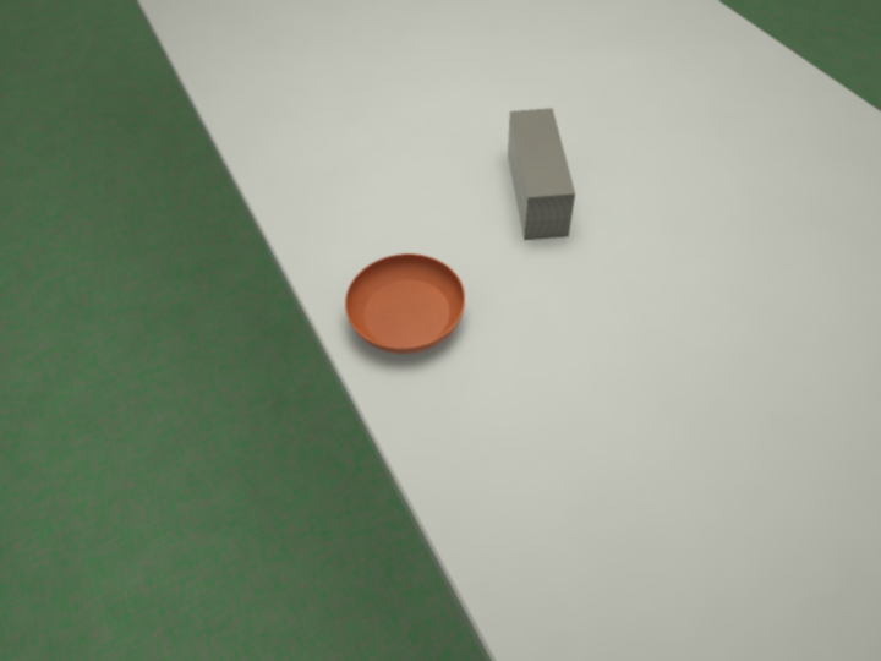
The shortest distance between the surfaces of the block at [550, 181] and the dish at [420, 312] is 76 mm.
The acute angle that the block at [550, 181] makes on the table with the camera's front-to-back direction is 2°.
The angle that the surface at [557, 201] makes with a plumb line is 2°.
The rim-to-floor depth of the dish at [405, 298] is 18 mm.
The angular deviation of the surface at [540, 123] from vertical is 90°.
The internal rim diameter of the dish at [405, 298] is 88 mm.
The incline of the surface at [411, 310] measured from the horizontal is 0°.
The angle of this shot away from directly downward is 36°.
